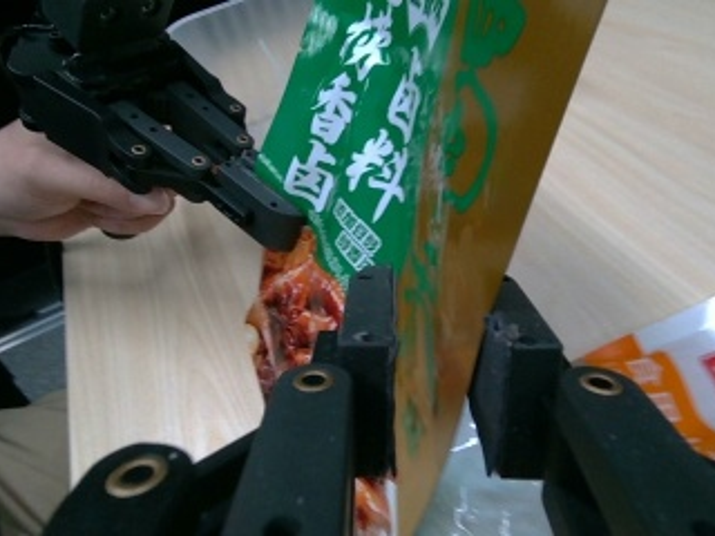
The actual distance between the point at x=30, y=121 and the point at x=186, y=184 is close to 7.6cm.
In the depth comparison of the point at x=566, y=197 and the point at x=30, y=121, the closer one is the point at x=30, y=121.
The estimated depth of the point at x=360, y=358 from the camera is 7.1cm.
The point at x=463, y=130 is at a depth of 7.9cm.
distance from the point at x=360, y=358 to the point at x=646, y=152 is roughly 31.2cm
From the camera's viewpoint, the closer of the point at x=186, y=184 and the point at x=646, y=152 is the point at x=186, y=184.
